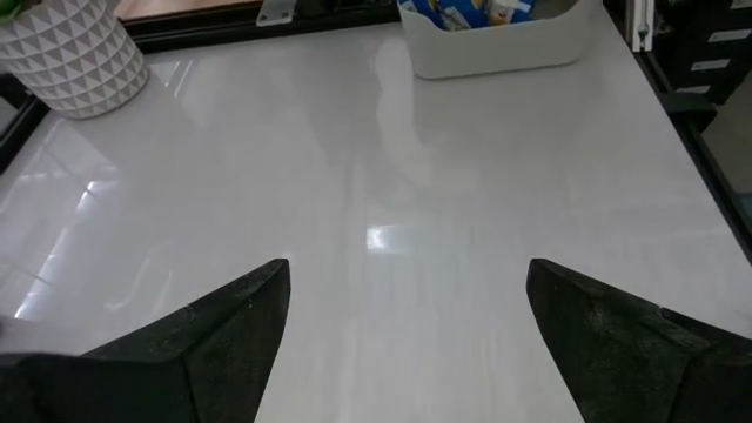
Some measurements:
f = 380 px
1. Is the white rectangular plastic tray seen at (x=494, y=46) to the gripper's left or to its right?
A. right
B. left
A. right
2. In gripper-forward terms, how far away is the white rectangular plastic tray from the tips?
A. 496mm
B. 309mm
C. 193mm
B. 309mm
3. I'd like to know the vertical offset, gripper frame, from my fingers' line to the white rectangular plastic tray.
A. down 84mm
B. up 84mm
B. up 84mm
